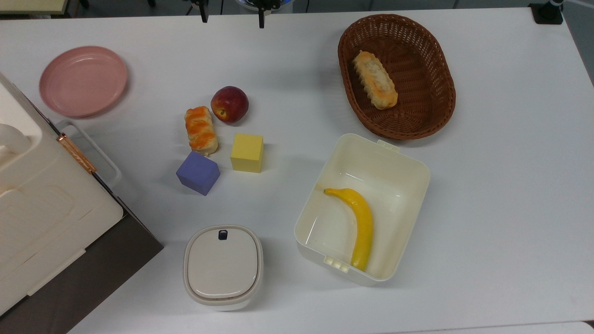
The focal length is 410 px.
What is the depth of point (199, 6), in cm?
64.7
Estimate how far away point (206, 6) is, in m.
0.66
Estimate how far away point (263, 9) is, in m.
0.63
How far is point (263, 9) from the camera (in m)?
0.63
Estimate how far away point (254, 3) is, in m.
0.62
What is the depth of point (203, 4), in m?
0.65
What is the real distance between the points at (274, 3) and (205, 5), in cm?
11.8
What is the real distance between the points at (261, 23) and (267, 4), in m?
0.04
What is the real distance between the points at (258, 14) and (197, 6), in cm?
9.7
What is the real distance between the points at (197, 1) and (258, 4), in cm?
9.4
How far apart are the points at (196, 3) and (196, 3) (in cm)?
0.1
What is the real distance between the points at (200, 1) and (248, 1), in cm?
7.8
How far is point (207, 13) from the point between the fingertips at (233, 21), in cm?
4.3
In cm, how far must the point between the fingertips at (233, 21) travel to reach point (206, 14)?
4.3
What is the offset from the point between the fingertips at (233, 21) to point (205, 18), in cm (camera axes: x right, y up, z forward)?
-4.3, 0.1, -0.9
